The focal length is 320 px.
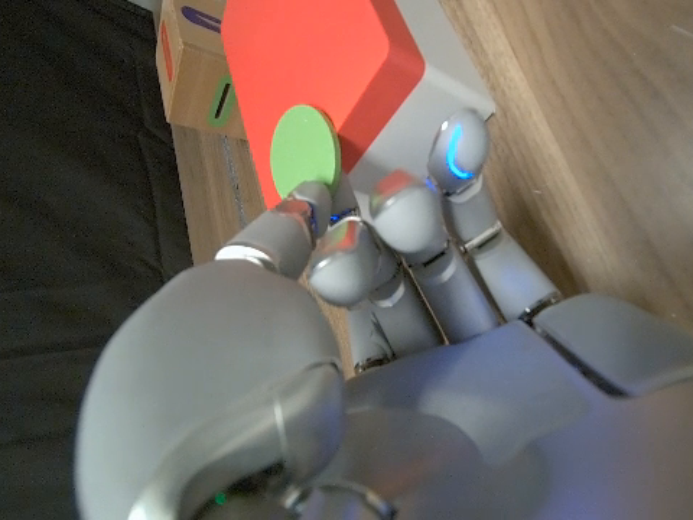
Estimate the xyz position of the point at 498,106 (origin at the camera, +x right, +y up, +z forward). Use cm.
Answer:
(8.1, 7.5, 16.4)

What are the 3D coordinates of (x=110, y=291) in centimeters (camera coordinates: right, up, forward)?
(-39.8, -5.0, 59.6)

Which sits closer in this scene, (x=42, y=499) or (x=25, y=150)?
(x=42, y=499)

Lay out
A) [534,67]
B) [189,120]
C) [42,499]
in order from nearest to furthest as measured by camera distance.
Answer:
[534,67], [189,120], [42,499]

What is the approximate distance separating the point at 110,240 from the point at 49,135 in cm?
20.5

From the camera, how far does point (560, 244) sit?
141 mm

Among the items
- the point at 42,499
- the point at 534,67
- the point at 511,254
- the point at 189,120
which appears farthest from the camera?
the point at 42,499

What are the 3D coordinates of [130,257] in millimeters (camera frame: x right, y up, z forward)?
(-384, 3, 628)

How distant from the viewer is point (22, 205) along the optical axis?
0.584 m

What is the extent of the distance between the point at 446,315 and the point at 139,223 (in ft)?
2.322

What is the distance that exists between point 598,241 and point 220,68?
34.6 centimetres

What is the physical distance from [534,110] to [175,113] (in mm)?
354

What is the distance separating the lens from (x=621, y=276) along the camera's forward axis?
0.402 ft

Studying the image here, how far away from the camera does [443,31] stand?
167 millimetres

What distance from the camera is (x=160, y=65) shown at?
38.8 cm

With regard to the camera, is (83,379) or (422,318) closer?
(422,318)

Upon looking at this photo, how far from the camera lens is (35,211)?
590mm

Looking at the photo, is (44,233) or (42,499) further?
(44,233)

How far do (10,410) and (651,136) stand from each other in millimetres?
728

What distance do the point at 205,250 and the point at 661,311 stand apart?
0.605 meters

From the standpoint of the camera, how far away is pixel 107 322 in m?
0.577

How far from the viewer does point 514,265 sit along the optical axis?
3.63 inches

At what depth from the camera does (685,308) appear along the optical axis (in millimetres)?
107
